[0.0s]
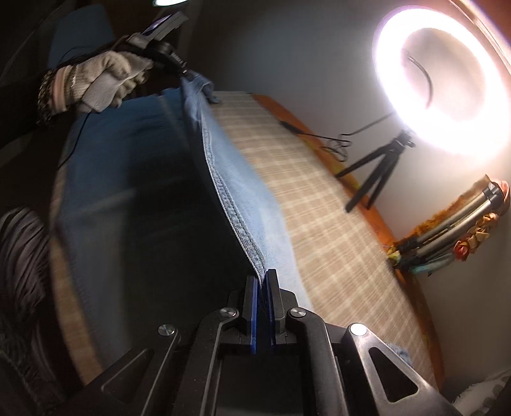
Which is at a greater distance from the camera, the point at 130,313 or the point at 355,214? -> That's the point at 355,214.
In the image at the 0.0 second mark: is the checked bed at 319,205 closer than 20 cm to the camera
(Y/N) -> N
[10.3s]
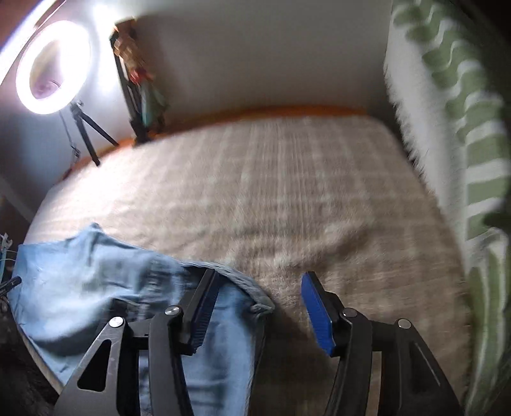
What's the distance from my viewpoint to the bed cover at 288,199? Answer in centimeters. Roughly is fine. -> I'd estimate 22 cm.
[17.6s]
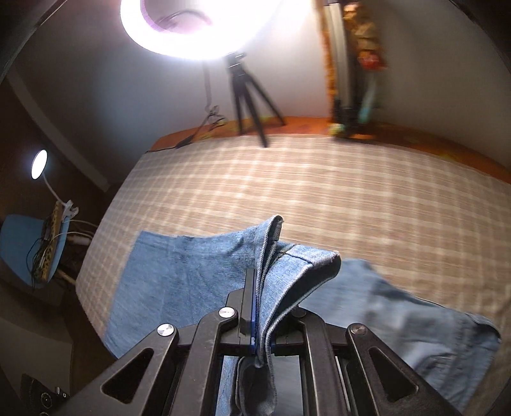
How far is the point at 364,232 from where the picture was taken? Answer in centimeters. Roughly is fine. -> I'd estimate 22 cm.
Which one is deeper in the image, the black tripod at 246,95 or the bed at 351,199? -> Looks like the black tripod.
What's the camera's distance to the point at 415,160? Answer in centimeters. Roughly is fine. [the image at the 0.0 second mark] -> Estimated at 30 cm.
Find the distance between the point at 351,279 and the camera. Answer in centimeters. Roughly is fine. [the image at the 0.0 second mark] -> Somewhere near 30 cm.
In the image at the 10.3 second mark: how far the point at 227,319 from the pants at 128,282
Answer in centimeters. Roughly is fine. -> It comes to 10 cm.
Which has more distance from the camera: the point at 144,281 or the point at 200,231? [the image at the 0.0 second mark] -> The point at 200,231, I'd say.
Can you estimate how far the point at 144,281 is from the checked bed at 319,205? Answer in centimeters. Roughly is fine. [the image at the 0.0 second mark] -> About 31 cm, straight-line.
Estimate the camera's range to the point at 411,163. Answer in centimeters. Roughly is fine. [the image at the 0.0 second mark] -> Somewhere near 31 cm.
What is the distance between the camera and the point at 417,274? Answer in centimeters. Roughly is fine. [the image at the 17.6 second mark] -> Around 17 cm.
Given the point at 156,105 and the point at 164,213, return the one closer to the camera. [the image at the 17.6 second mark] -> The point at 164,213.
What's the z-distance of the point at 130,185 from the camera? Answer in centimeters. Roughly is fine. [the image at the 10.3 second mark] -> The point at 130,185 sits about 29 cm away.
